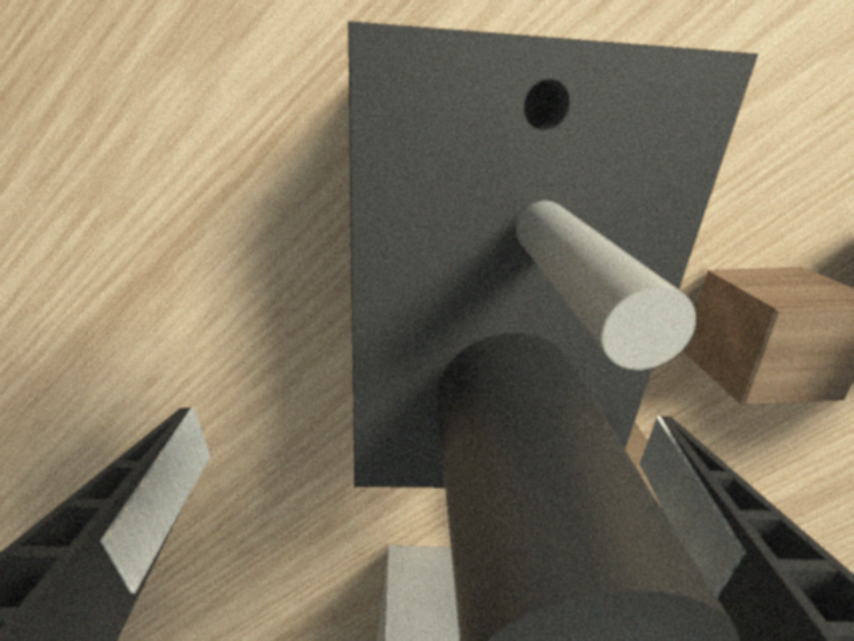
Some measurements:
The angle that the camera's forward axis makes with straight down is 27°.
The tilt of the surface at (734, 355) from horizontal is 90°.
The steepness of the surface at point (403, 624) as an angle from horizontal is 90°.
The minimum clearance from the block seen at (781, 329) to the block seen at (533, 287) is 5.7 centimetres.
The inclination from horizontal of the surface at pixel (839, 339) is 0°.
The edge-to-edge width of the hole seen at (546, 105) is 0.8 centimetres.
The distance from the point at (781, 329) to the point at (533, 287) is 10.2 centimetres.
